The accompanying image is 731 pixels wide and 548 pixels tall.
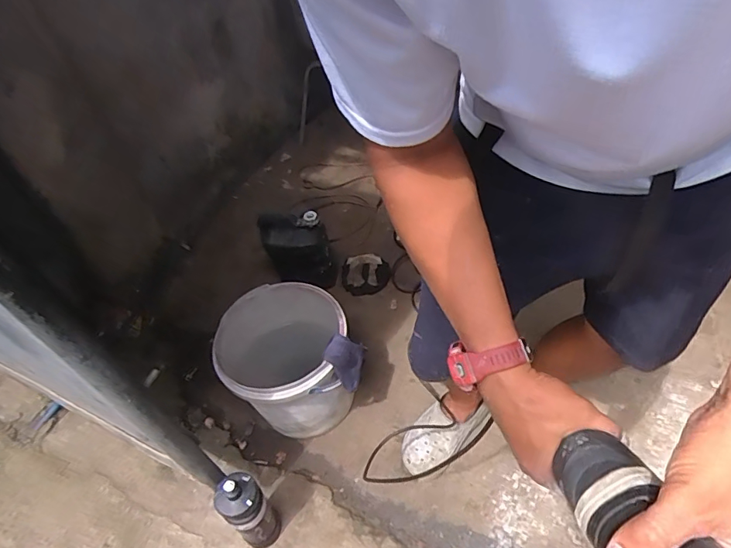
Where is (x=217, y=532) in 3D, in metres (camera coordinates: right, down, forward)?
(-0.334, 0.586, 1.033)

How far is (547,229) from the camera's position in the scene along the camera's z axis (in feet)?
1.87

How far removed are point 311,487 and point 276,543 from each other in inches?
5.39

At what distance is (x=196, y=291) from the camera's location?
1.59m

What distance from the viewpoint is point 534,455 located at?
15.72 inches

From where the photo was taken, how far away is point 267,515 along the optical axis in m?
0.94

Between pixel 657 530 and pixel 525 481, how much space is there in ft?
2.82

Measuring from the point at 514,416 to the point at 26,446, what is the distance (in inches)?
52.40

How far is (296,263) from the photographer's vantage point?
1319mm

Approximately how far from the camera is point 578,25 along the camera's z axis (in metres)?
0.23

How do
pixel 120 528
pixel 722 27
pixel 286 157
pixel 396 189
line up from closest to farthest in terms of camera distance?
pixel 722 27, pixel 396 189, pixel 120 528, pixel 286 157

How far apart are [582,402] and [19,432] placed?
1438 millimetres

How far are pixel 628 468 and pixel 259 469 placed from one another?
3.178 ft

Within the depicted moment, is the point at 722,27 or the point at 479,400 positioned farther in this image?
the point at 479,400

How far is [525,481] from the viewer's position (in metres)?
1.03

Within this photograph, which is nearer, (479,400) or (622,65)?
(622,65)

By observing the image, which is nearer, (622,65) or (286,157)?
(622,65)

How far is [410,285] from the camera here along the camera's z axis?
4.775 feet

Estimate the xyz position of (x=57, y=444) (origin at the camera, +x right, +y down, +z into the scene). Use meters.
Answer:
(-0.806, 0.447, 1.196)

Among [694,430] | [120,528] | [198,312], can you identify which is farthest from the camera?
[198,312]

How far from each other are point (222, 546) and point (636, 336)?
0.94m

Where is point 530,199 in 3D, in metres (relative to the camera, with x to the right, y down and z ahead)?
(0.204, -0.093, 0.566)

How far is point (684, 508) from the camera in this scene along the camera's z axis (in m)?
0.27
